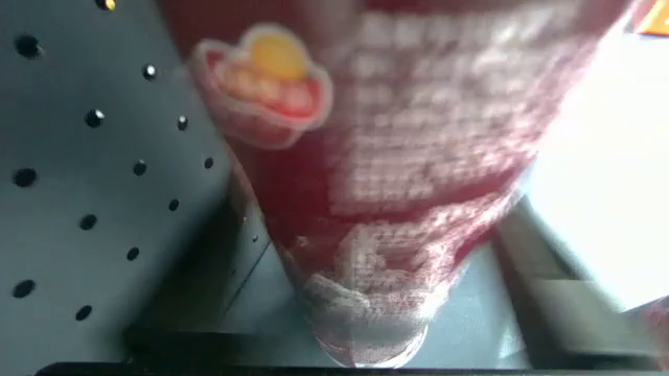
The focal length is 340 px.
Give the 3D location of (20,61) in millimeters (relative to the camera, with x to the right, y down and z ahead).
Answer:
(-80, -33, 86)

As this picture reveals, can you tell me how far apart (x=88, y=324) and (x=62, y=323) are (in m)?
0.010

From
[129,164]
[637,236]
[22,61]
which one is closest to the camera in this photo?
[22,61]

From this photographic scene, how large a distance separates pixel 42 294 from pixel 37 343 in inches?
0.69

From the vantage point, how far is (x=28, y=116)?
9.0cm

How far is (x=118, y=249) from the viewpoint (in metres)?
0.125

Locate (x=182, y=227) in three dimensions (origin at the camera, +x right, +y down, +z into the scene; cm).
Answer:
(-6.7, 1.5, 15.1)

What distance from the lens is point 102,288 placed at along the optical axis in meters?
0.124

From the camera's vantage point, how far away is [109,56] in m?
0.104

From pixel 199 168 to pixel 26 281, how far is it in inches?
2.76

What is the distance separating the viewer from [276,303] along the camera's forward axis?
0.660ft

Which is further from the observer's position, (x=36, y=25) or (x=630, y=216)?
(x=630, y=216)

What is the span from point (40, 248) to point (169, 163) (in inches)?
1.97

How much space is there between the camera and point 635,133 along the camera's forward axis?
27.8cm

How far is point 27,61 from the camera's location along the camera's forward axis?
87 millimetres

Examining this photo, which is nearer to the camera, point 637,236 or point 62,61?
point 62,61

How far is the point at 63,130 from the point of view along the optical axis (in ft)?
0.322

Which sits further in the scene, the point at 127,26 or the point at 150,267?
the point at 150,267

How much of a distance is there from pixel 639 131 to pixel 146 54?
1.164 ft

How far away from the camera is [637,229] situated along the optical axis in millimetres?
222

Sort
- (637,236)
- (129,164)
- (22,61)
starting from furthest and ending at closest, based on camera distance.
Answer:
(637,236) → (129,164) → (22,61)

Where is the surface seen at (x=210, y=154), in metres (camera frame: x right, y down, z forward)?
(-0.056, -0.017, 0.155)
